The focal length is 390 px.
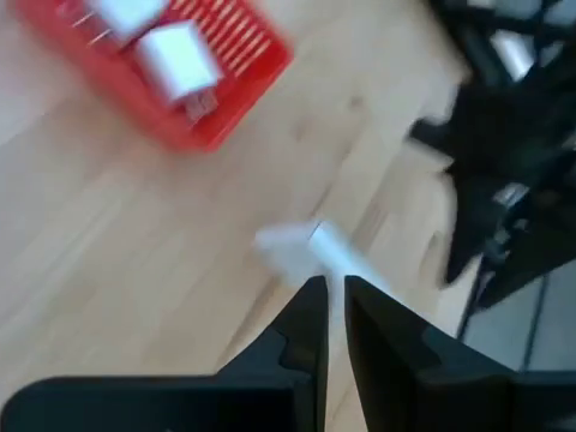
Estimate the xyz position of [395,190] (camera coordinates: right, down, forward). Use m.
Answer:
(0.114, -0.027, 0.411)

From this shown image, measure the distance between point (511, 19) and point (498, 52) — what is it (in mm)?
94

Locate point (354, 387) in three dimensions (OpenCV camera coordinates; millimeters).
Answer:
(59, 151, 338)

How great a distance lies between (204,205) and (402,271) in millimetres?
220

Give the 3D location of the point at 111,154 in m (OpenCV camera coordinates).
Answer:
(-0.115, -0.040, 0.256)

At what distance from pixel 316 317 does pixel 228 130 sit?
0.18 meters

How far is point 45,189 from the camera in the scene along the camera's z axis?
231 millimetres

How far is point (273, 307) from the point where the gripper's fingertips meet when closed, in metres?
0.20

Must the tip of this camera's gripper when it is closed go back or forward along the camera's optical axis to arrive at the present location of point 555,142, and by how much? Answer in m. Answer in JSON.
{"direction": "forward", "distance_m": 0.102}

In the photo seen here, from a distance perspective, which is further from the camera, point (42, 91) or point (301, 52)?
point (301, 52)

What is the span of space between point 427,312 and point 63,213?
349 mm

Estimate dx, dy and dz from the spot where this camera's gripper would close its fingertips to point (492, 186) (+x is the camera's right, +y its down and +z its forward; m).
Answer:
(0.117, -0.039, 0.134)

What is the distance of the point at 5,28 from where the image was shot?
23.3 cm

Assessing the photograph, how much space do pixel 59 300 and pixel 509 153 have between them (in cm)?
27.9

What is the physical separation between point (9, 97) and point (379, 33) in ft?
1.19

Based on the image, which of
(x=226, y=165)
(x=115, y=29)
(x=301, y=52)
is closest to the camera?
(x=115, y=29)

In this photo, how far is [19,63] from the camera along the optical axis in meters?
0.23

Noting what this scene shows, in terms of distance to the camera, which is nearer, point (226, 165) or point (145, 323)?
point (145, 323)

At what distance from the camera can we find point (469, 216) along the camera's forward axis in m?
0.25

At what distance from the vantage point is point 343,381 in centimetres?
33.2

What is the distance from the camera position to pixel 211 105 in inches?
11.52

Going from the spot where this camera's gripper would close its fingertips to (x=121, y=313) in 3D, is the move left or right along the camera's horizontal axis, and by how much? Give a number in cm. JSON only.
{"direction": "left", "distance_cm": 11.6}

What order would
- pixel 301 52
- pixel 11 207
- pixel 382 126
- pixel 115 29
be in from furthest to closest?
pixel 382 126
pixel 301 52
pixel 115 29
pixel 11 207

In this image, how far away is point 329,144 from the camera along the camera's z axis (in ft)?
1.20

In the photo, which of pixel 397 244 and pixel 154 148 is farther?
pixel 397 244

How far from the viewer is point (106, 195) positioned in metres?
0.25

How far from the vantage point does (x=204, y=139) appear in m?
0.24
